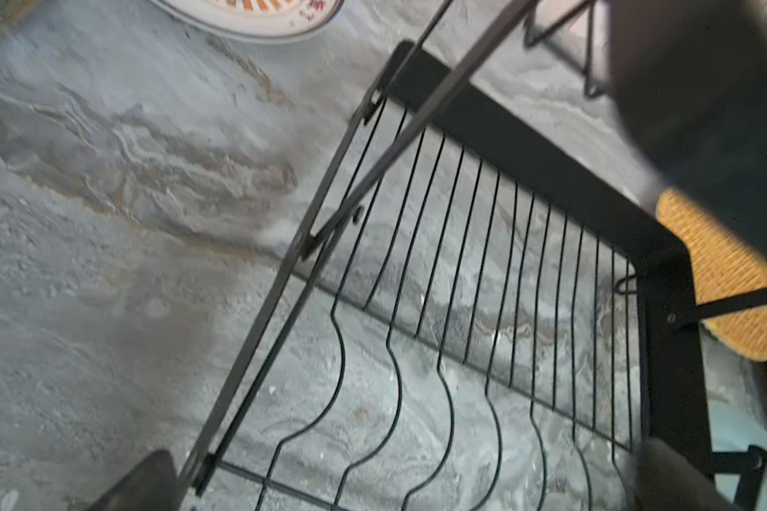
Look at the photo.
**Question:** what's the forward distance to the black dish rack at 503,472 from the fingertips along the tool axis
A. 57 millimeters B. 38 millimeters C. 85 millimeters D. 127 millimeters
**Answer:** D.

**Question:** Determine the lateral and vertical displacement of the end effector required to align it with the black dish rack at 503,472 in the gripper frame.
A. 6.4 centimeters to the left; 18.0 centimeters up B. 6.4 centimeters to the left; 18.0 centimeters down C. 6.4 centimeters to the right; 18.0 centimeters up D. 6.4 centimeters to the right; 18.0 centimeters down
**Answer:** D.

